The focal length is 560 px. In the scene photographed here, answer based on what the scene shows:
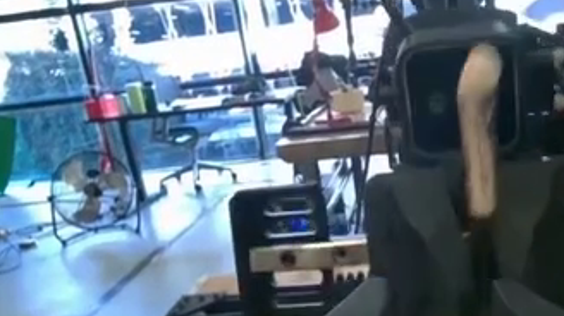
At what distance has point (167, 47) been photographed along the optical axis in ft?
14.720

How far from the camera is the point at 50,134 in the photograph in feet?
15.671

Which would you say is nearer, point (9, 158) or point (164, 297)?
point (164, 297)

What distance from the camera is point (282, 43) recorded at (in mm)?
4243

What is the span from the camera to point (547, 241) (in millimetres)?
163

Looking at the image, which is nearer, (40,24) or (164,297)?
(164,297)

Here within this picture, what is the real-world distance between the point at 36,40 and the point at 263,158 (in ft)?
6.198

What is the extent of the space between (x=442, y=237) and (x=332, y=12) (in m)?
3.693

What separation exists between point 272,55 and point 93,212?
1737 millimetres

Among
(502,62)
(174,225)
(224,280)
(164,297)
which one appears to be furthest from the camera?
(174,225)

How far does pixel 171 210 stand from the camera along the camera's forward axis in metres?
4.637

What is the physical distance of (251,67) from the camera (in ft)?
14.213

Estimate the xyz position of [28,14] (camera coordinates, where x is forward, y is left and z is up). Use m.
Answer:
(4.707, 1.851, 1.056)

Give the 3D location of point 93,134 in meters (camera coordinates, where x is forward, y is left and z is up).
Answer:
(4.695, 1.419, 0.164)

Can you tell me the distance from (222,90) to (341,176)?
173.8cm

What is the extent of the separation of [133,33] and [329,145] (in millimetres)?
3040

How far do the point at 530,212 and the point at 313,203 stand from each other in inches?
3.47

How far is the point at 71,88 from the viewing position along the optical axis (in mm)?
4696

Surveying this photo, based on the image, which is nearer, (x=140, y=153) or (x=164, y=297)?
(x=164, y=297)

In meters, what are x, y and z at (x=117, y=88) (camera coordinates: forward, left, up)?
(4.593, 1.207, 0.513)

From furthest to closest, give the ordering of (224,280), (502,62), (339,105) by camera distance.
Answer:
1. (339,105)
2. (224,280)
3. (502,62)

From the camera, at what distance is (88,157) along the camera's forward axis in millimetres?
4479

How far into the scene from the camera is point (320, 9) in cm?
375.9
